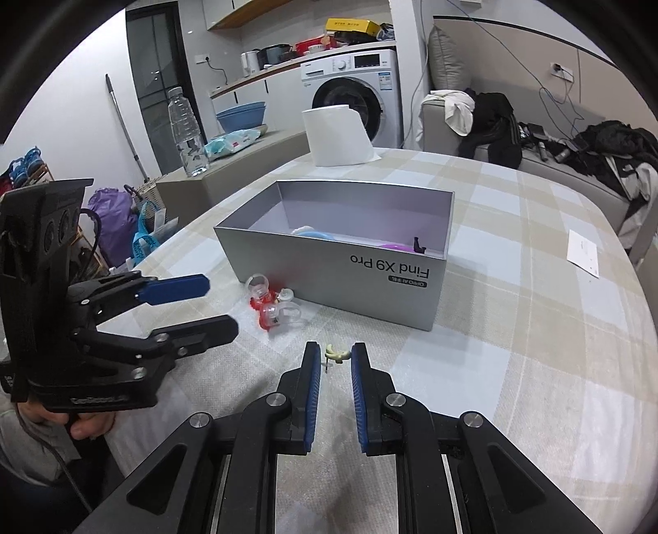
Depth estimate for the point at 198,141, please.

16.5 inches.

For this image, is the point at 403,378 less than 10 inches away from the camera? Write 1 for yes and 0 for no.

1

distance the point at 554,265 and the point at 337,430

10.2 inches.

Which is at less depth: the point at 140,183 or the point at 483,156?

The point at 483,156.

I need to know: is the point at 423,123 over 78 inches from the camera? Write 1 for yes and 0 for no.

0

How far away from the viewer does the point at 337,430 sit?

5.0 inches.

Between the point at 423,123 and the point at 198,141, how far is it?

37.1 inches.

